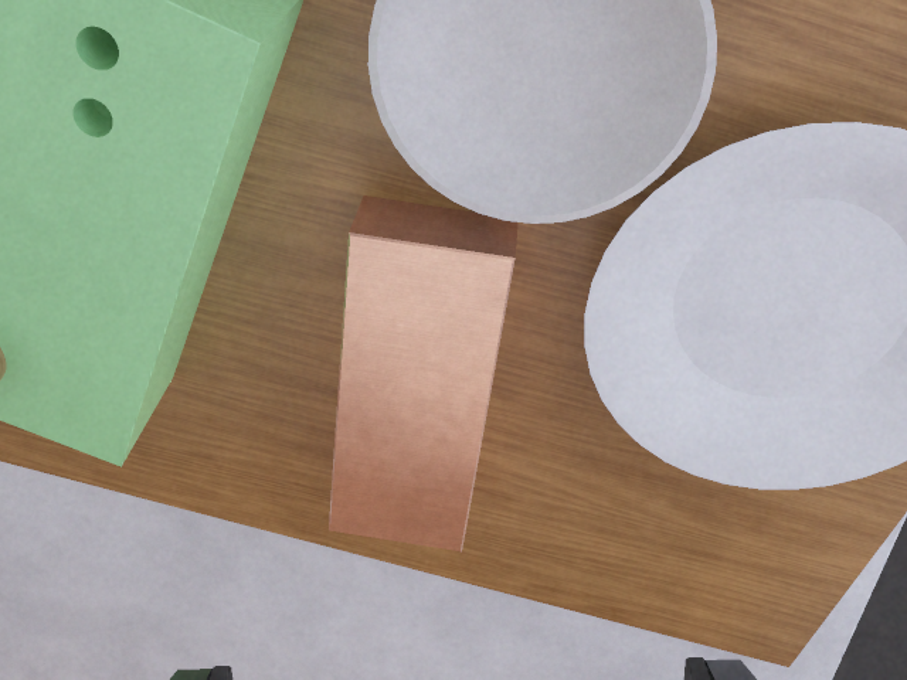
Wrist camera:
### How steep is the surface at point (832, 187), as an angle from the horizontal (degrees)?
~27 degrees

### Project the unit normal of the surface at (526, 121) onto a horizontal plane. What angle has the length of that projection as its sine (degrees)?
~0 degrees

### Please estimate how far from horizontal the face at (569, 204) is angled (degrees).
~60 degrees

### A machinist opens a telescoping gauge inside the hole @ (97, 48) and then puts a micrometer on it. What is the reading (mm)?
~13 millimeters

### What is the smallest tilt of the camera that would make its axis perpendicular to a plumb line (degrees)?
~56 degrees

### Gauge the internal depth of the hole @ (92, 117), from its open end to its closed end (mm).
~15 millimeters

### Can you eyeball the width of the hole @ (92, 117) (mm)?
~12 millimeters

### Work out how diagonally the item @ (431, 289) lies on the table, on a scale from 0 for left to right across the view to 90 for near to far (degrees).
~83 degrees

